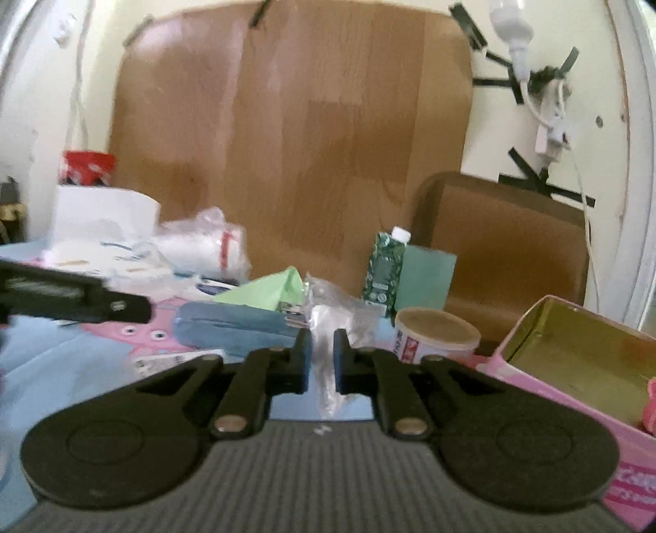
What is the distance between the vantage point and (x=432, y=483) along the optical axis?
1.57 inches

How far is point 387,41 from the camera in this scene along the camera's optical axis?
1.235ft

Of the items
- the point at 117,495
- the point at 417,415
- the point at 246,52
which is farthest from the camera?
the point at 246,52

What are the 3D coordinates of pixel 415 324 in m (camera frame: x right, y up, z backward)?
(0.082, -0.047, -0.253)

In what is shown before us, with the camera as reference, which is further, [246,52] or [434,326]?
[246,52]

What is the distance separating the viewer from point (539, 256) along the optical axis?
1.310ft

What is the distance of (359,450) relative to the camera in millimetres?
50

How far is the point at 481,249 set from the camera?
42.0cm

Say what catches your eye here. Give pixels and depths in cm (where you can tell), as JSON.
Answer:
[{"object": "pink box", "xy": [574, 357]}, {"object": "paper cup", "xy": [437, 334], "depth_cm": 23.9}]

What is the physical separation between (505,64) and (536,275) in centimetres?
36.1

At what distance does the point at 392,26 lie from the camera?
1.200 feet

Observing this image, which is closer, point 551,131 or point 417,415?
point 417,415

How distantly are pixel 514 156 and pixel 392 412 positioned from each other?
0.505 m

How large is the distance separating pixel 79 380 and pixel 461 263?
0.476 meters

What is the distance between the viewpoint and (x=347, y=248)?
1.562 ft

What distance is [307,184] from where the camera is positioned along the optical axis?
46.3cm

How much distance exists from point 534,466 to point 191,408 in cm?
7.4

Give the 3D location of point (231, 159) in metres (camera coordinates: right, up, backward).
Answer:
(-0.138, 0.171, -0.437)
